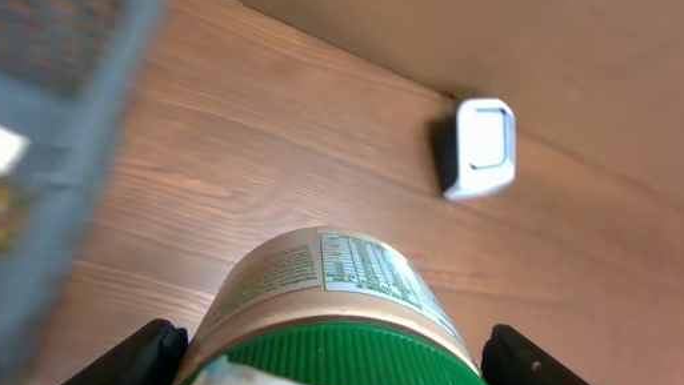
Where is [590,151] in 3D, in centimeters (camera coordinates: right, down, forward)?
(41.9, -7.0, 74.1)

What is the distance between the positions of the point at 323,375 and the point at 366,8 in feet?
1.842

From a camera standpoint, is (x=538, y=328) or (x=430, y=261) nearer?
(x=430, y=261)

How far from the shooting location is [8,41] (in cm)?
36.4

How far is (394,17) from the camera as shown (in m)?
0.564

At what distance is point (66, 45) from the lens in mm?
354

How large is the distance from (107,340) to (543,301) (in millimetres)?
588

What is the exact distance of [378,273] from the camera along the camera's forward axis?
96 millimetres

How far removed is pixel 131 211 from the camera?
1.544 feet

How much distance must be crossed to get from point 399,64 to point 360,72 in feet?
0.198

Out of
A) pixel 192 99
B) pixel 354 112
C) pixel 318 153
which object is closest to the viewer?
pixel 192 99

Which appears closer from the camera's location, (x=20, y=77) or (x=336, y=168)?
(x=20, y=77)

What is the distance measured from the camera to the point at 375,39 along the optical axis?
0.610 m

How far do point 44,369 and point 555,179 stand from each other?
746mm

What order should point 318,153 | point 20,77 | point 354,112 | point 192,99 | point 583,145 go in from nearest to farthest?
point 20,77 < point 192,99 < point 318,153 < point 354,112 < point 583,145

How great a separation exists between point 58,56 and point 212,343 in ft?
1.302

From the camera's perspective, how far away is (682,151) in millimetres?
680

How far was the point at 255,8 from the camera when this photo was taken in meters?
0.598

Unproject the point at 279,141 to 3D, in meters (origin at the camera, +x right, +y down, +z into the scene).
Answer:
(-0.081, -0.066, 0.559)

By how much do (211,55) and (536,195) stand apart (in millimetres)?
538

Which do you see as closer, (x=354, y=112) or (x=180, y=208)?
(x=180, y=208)

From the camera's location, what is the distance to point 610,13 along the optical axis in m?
0.481

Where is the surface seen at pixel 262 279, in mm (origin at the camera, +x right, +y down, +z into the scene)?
(-18, 19, 95)
